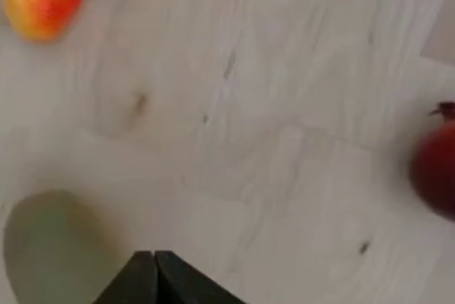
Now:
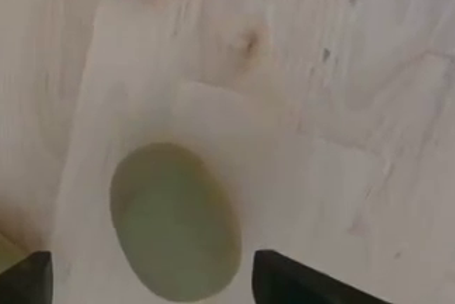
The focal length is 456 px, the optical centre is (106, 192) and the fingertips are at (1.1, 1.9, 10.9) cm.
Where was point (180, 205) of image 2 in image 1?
[70, 250]
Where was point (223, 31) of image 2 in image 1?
[117, 89]
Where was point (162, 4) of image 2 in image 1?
[61, 62]
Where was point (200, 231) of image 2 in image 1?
[88, 275]
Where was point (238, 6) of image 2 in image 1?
[130, 68]
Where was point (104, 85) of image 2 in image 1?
[4, 132]
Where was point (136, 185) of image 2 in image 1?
[31, 230]
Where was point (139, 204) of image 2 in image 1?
[31, 248]
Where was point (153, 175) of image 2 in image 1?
[46, 220]
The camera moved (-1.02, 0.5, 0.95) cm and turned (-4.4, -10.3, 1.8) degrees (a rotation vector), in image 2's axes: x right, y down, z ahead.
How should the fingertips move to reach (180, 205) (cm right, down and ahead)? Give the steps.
In image 1: (70, 250)
Lens distortion: small
With the camera's turn undone = (70, 250) rotated by (4.4, 10.3, -1.8) degrees = (153, 215)
Shift in x = 153 - 180 = -27 px
Pixels from centre = 153 - 106 = 47 px
Depth = (focal length * move right - pixels from centre * move ahead) / shift = (456 * (-1.02) - 47 * 0.95) / (-27) = (-465.12 - 44.65) / (-27) = -509.77 / (-27) = 18.9 cm
Right of the camera = (x - centre x) * depth / focal length = (180 - 106) * 18.9 / 456 = 3.1 cm
Down from the camera = (y - centre y) * depth / focal length = (205 - 192) * 18.9 / 456 = 0.5 cm
Offset = (right, down, depth) - fingertips = (3.1, 0.5, 18.9) - (1.1, 1.9, 10.9) = (2.0, -1.4, 8.0) cm
Between the fingers? no
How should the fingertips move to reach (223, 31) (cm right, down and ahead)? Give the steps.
In image 1: (117, 89)
Lens distortion: small
With the camera's turn undone = (117, 89) rotated by (4.4, 10.3, -1.8) degrees = (197, 47)
Shift in x = 197 - 223 = -26 px
Pixels from centre = 197 - 106 = 91 px
Depth = (focal length * move right - pixels from centre * move ahead) / shift = (456 * (-1.02) - 91 * 0.95) / (-26) = (-465.12 - 86.45) / (-26) = -551.57 / (-26) = 21.2 cm
Right of the camera = (x - centre x) * depth / focal length = (223 - 106) * 21.2 / 456 = 5.4 cm
Down from the camera = (y - centre y) * depth / focal length = (31 - 192) * 21.2 / 456 = -7.5 cm
Offset = (right, down, depth) - fingertips = (5.4, -7.5, 21.2) - (1.1, 1.9, 10.9) = (4.3, -9.4, 10.3) cm
Between the fingers? no
